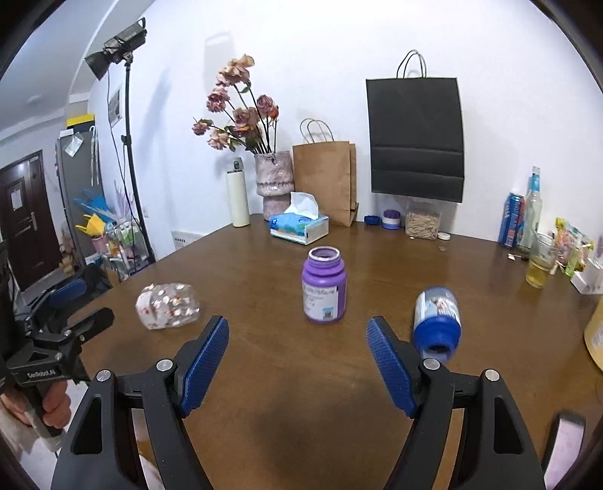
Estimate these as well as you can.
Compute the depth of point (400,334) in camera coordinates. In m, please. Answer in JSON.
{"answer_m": 0.286}
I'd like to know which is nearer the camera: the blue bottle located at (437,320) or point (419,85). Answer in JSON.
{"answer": "blue bottle located at (437,320)"}
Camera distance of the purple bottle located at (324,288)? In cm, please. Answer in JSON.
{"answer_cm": 29.3}
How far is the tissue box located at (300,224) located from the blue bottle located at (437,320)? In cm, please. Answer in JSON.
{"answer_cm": 41.6}
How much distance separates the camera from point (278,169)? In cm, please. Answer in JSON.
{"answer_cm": 70.7}
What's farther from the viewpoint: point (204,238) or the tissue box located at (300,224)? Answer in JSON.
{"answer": "point (204,238)"}
